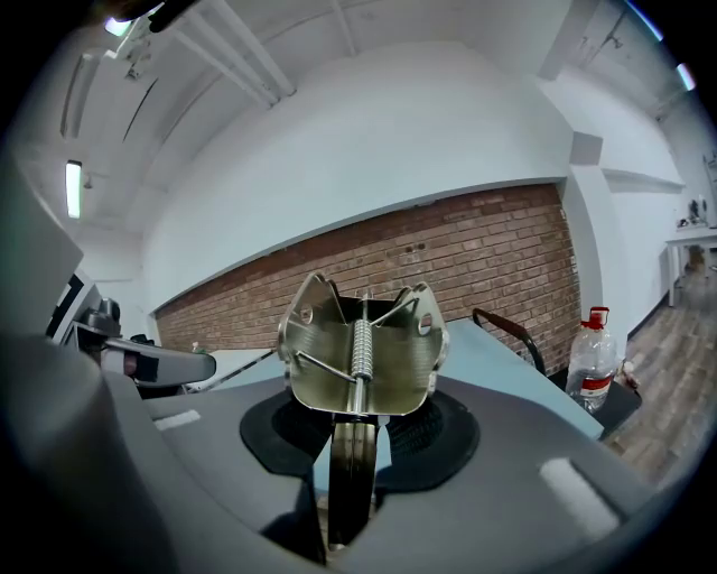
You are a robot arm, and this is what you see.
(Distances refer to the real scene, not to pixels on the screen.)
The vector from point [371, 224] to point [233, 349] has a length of 1.590 m.
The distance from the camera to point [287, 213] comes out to 0.927 m.
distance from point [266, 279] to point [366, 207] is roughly 0.872 m
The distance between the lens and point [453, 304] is 0.848 m.
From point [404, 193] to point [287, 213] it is 0.679 m.
